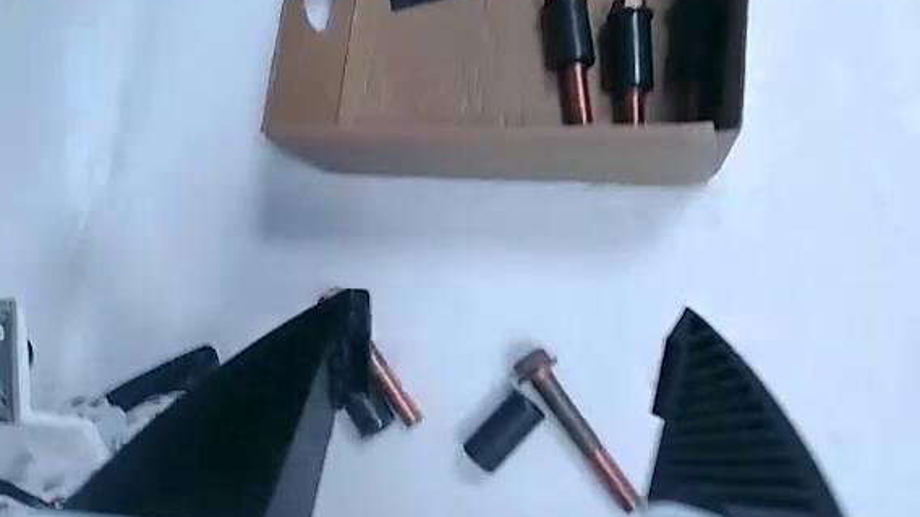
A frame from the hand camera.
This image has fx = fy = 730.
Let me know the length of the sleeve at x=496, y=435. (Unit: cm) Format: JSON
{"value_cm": 3.6}
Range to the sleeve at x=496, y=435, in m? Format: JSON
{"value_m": 0.304}
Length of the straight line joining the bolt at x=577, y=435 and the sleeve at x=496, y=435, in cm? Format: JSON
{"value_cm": 3.3}
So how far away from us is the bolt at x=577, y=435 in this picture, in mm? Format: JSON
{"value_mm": 296}
